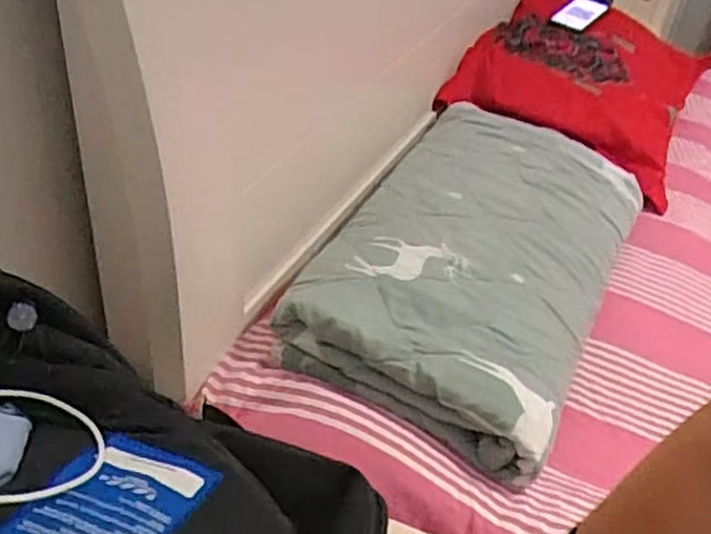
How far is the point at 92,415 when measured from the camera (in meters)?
0.411

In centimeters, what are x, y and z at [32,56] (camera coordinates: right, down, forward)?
(-25.8, -16.8, 59.7)

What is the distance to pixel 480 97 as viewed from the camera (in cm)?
123.9

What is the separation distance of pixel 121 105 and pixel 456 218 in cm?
44.2

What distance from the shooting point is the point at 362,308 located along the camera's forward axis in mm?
736

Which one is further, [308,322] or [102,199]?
[308,322]

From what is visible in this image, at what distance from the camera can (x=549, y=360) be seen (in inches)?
30.20

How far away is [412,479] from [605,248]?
1.500ft

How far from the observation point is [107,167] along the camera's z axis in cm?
63.1

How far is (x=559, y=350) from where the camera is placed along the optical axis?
0.792m

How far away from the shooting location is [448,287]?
79.5 cm

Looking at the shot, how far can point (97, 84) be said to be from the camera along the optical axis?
1.922ft

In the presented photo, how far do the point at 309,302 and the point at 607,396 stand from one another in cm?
37.5

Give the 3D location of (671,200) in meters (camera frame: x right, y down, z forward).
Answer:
(0.518, -0.109, 1.223)

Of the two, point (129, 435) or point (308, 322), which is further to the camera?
point (308, 322)

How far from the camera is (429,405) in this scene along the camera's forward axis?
0.705 metres

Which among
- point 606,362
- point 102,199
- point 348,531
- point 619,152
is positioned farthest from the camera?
point 619,152

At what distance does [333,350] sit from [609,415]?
33.4 cm

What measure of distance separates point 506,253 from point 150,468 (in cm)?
56.7

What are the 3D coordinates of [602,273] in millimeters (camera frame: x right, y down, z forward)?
(309, 9, 934)

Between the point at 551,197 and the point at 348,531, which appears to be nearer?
the point at 348,531

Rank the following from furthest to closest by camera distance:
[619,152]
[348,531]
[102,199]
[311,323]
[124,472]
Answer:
[619,152], [311,323], [102,199], [348,531], [124,472]

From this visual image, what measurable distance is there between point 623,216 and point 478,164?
8.95 inches
